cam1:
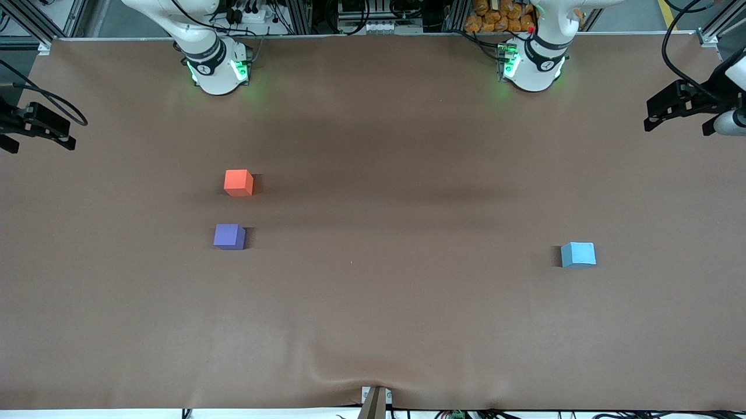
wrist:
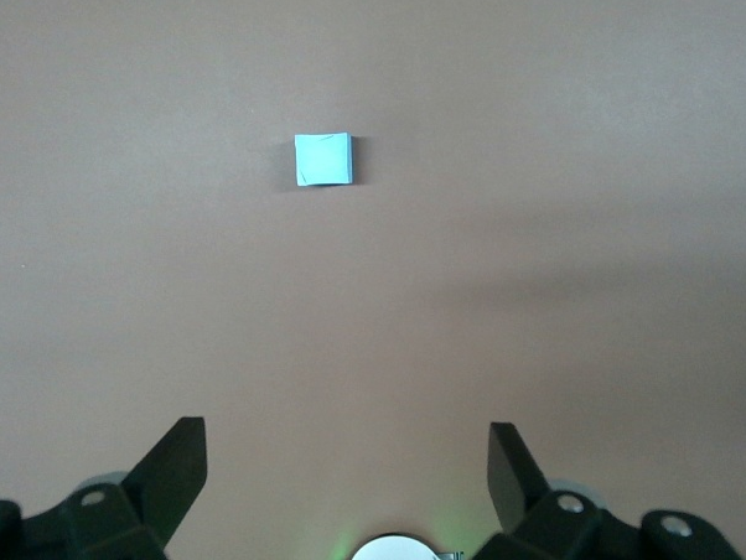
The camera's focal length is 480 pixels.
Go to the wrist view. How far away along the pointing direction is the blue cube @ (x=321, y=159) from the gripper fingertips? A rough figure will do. 16 inches ahead.
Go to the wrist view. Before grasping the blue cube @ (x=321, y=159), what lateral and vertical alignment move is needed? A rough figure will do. Shift 2 inches left and 6 inches up.
